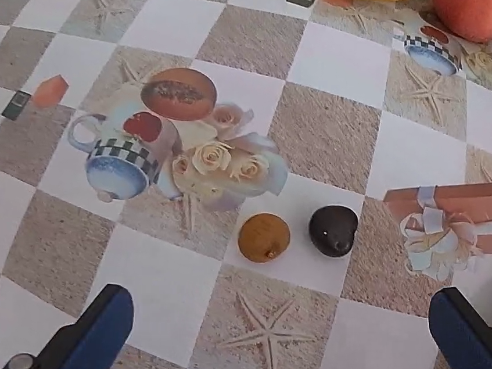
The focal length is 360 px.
Q: Would a finger opening of 60 millimetres be wide enough for the dark fruit at pixel (333,230)? Return JSON.
A: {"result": true}
Q: Is the small brown fruit at pixel (264,237) narrow enough to fit between gripper fingers that open to 61 millimetres? Return JSON.
A: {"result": true}
